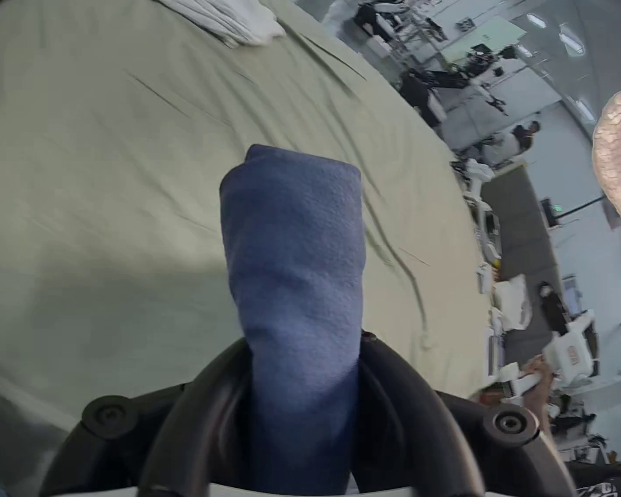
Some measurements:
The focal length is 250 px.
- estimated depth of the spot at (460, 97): 279.1 centimetres
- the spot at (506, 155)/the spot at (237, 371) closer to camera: the spot at (237, 371)
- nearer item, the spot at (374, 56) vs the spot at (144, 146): the spot at (144, 146)
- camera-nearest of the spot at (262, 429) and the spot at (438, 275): the spot at (262, 429)
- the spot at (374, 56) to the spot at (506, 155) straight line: 219.3 centimetres
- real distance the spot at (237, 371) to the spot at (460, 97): 419.1 centimetres
